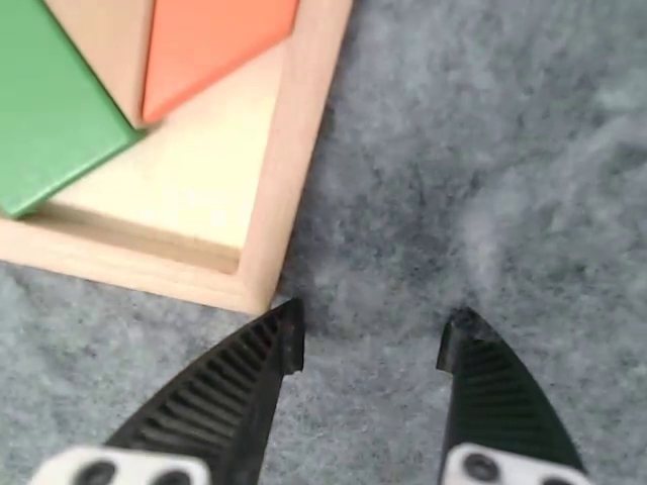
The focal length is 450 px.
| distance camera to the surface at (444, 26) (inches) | 3.7 |
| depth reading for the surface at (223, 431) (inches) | 3.2 |
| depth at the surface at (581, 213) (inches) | 4.2 |
